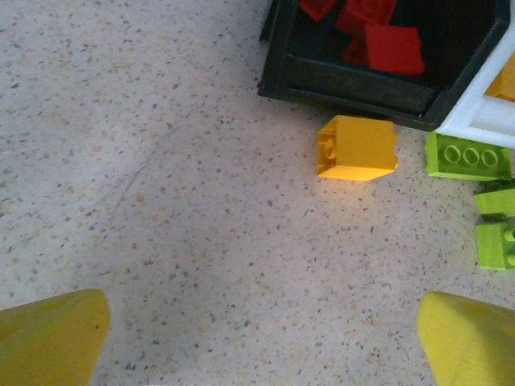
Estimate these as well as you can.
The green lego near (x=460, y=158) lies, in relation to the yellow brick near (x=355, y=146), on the right side of it in the image.
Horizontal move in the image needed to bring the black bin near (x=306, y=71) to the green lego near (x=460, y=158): right.
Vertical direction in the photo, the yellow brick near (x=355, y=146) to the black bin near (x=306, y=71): up.
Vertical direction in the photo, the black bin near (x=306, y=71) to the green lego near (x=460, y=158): down.
